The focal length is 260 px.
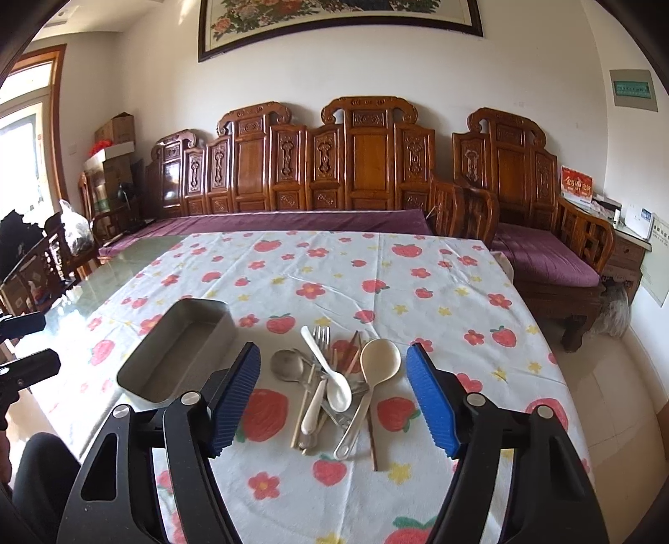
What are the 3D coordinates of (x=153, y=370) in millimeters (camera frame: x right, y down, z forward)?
(-293, 155, 318)

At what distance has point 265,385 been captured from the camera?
0.312 metres

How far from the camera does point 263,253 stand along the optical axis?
0.671 meters

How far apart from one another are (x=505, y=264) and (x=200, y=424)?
903mm

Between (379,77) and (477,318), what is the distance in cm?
135.6

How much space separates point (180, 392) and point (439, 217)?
1070 millimetres

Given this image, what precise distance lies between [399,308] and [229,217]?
1.271 meters

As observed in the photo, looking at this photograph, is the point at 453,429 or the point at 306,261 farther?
the point at 306,261

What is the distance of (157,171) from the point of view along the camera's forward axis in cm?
155.5

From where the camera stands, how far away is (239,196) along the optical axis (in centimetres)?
147.9

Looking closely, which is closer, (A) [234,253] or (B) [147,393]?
(B) [147,393]

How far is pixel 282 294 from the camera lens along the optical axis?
19.69 inches

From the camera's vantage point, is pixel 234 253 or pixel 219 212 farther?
pixel 219 212

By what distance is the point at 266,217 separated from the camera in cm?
131.9

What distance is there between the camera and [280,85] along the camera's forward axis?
1.224 metres

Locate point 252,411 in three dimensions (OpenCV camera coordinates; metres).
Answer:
(-0.102, 0.172, 0.275)

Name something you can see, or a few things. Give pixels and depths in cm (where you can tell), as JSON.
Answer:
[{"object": "strawberry-and-flower print white tablecloth", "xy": [439, 293], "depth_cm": 47.7}, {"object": "metal fork", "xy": [322, 339], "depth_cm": 38.2}, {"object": "white plastic spoon", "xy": [330, 372], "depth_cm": 31.3}, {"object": "cream round-bowled ladle spoon", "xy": [376, 369], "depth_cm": 32.1}, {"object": "dull metal spoon", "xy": [289, 364], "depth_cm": 34.5}, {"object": "framed flower painting", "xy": [334, 16]}]

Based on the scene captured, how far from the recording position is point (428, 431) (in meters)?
0.241
